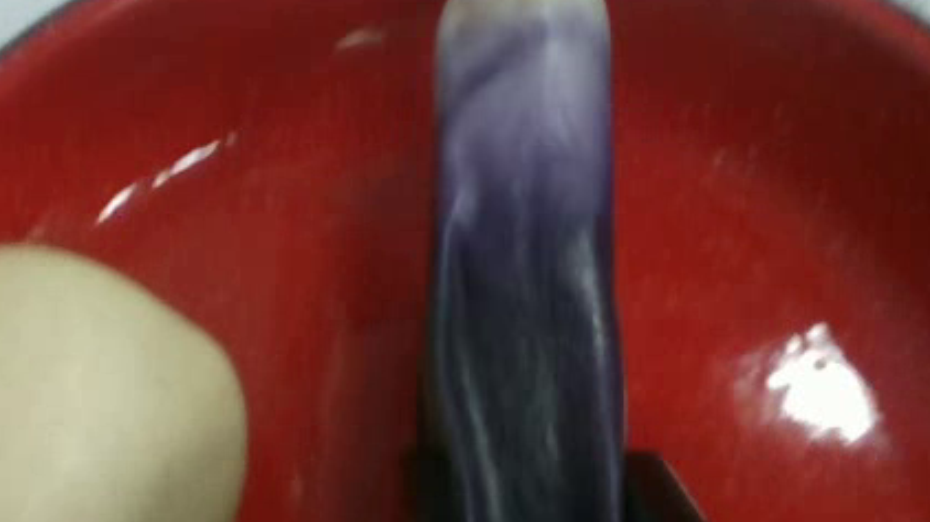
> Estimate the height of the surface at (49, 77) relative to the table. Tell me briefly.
Measured up from the table, the surface at (49, 77) is at 3 centimetres.
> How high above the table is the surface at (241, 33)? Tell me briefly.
The surface at (241, 33) is 2 centimetres above the table.
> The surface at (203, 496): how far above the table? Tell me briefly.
The surface at (203, 496) is 3 centimetres above the table.
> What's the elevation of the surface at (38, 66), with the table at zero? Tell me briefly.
Relative to the table, the height of the surface at (38, 66) is 3 centimetres.
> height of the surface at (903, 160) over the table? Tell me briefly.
The surface at (903, 160) is 2 centimetres above the table.
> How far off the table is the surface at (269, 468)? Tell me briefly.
The surface at (269, 468) is 0 centimetres above the table.
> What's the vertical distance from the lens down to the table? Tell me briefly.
The lens's height over the table is 24 centimetres.
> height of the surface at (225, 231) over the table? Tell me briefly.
Measured up from the table, the surface at (225, 231) is at 0 centimetres.
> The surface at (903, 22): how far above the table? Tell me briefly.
Measured up from the table, the surface at (903, 22) is at 3 centimetres.
